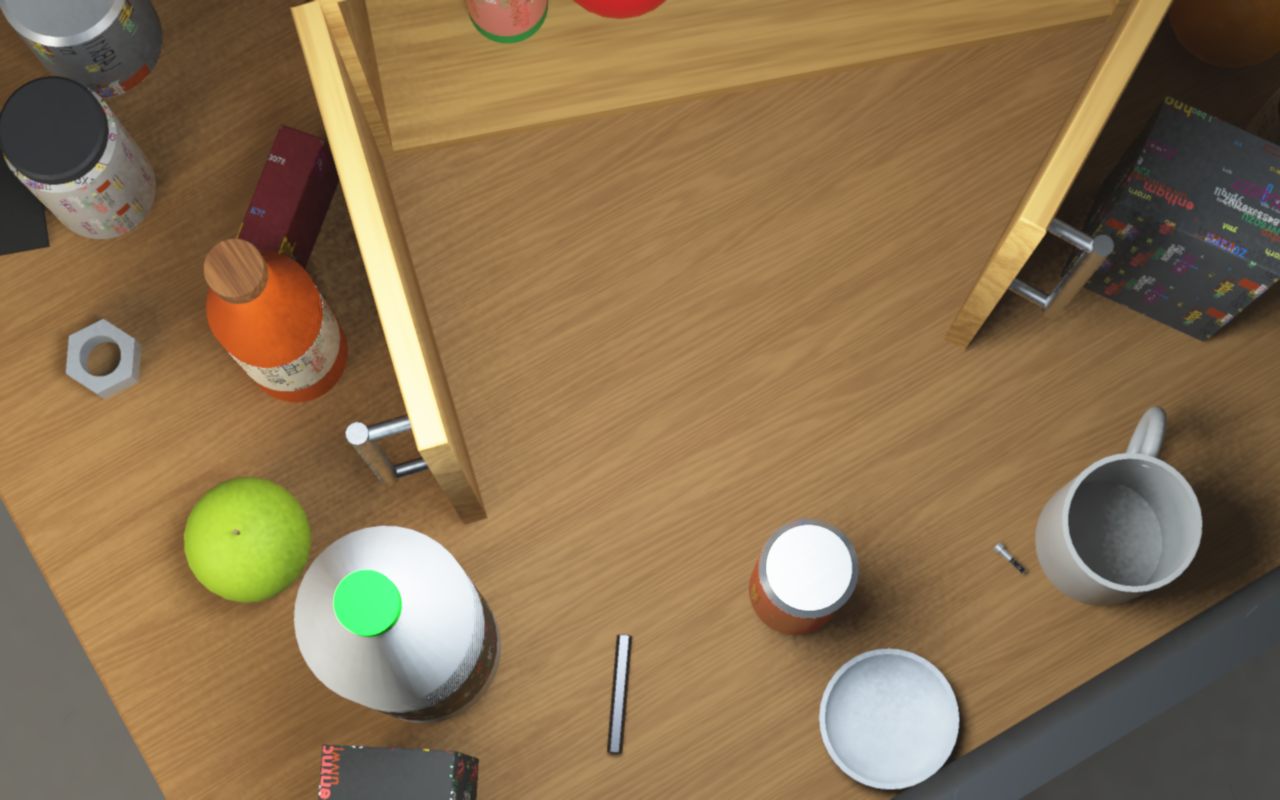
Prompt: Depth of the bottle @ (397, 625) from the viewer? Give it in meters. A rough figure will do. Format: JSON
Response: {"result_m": 1.1}

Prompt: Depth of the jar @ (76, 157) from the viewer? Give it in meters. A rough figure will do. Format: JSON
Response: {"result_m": 1.3}

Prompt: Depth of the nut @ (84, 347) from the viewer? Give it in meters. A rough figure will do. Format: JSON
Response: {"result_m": 1.4}

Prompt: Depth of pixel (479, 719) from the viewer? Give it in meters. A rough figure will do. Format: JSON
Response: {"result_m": 1.4}

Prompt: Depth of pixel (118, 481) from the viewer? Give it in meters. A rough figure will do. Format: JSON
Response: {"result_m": 1.5}

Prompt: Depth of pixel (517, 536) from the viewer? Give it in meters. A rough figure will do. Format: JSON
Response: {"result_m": 1.4}

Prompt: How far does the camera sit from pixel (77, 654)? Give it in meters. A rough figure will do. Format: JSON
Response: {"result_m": 2.3}

